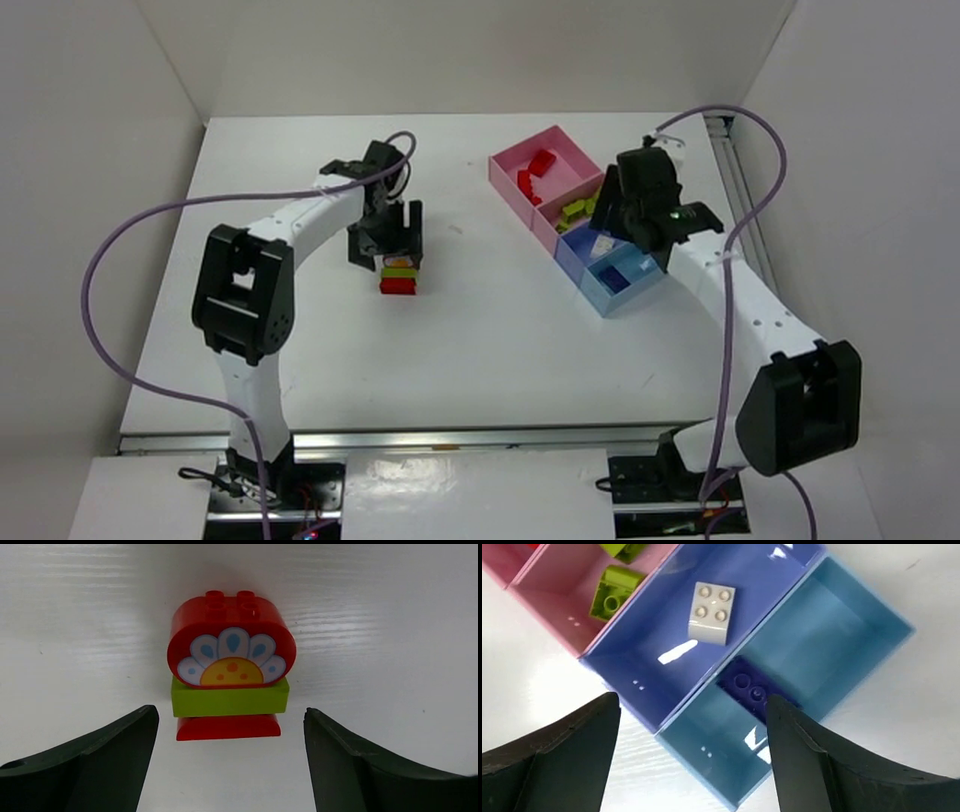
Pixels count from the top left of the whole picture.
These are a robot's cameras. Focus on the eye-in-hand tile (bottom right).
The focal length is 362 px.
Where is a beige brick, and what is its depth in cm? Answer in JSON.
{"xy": [711, 613], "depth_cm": 28.9}
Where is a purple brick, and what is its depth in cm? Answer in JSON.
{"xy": [757, 693], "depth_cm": 29.7}
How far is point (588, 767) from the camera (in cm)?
11.3
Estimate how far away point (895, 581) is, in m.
0.288
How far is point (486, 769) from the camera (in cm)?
7.2
